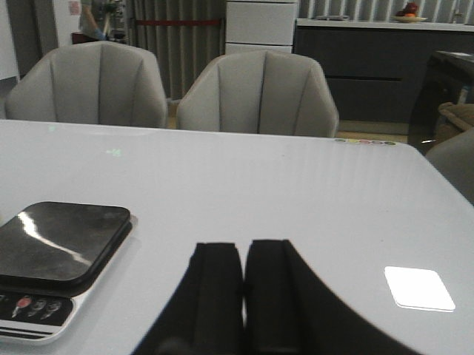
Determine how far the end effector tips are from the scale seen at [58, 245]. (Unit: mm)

342 mm

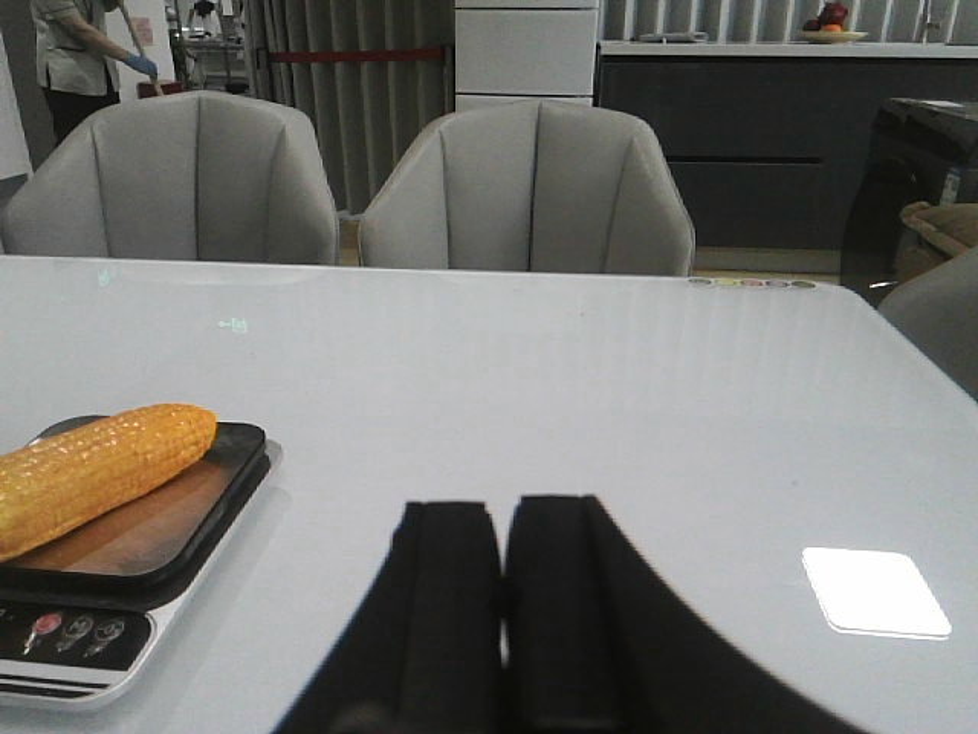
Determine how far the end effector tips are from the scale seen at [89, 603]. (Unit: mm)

299 mm

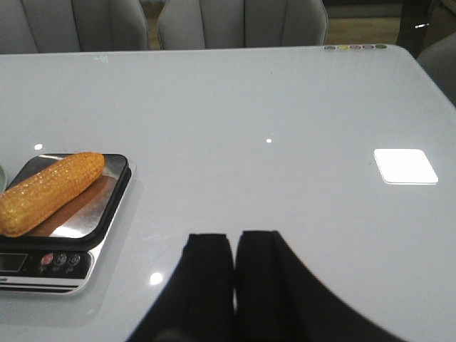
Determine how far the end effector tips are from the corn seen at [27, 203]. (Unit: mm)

322 mm

